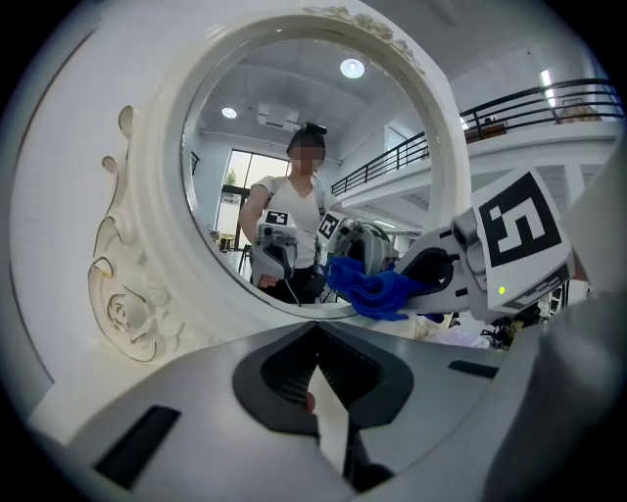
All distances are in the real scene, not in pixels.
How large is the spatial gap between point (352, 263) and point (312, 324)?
0.543ft

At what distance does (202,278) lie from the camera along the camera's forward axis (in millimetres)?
113

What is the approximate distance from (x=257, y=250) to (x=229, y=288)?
0.521 feet

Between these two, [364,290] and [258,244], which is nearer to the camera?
[364,290]

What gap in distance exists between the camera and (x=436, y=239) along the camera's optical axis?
0.139 m

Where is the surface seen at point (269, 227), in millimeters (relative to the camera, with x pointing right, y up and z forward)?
(-94, 45, 301)

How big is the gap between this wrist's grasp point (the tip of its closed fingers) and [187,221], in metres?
0.154

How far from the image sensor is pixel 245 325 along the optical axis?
128mm

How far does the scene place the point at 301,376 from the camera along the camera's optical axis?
0.082 meters

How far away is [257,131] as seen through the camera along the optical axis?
4385mm

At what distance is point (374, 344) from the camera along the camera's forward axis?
2.70 inches

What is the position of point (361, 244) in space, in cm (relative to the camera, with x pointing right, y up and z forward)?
(9.1, 0.9, 27.6)

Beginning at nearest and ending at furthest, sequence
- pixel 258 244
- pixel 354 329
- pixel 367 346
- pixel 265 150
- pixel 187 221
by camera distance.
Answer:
1. pixel 367 346
2. pixel 354 329
3. pixel 187 221
4. pixel 258 244
5. pixel 265 150

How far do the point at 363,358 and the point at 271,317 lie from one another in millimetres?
116

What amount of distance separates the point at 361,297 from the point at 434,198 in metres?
0.287

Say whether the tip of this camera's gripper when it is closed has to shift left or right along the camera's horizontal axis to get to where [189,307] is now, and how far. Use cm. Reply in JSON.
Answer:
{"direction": "left", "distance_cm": 12.2}

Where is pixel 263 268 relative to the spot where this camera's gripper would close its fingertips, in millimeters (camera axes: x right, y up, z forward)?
(-109, 16, 169)

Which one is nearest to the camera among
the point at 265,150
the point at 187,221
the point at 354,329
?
the point at 354,329

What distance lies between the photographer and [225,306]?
12.2 cm

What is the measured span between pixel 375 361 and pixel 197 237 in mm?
170

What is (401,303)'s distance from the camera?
14.2 cm

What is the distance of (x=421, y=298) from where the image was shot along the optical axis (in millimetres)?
135

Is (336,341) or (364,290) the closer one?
(336,341)

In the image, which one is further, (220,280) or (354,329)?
(220,280)

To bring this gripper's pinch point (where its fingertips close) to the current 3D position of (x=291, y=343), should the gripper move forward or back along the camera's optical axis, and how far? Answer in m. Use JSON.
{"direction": "back", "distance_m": 0.036}

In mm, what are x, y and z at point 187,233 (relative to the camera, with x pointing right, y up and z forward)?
(-118, 14, 112)
